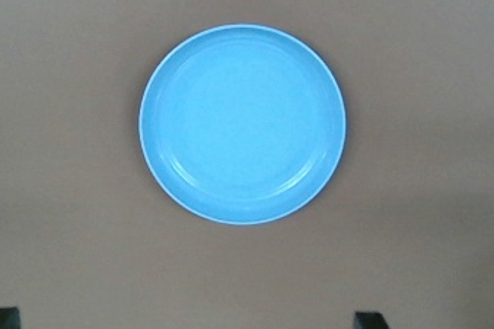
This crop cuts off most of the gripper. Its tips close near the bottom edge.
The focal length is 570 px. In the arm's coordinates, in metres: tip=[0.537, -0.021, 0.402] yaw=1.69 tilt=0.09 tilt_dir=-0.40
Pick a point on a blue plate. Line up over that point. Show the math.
Blue plate: at (244, 111)
Going straight down, the gripper lands at: (231, 103)
Gap right in the picture ~ 0.012 m
Gap up in the picture ~ -0.008 m
Picture right, in the arm's axes = (cos(yaw), sin(yaw)) = (cos(1.69), sin(1.69)) = (-0.119, 0.993)
Picture up, in the arm's axes = (-sin(yaw), cos(yaw)) = (-0.993, -0.119)
Move = gap right * picture right + gap up * picture up = 0.012 * (-0.119, 0.993) + (-0.008) * (-0.993, -0.119) = (0.007, 0.013) m
New position = tip + move = (0.537, -0.021) + (0.007, 0.013) = (0.544, -0.008) m
Length of the move = sqrt(0.007**2 + 0.013**2) = 0.015 m
Lined up before moving (within 0.02 m)? 0.015 < 0.02, so yes
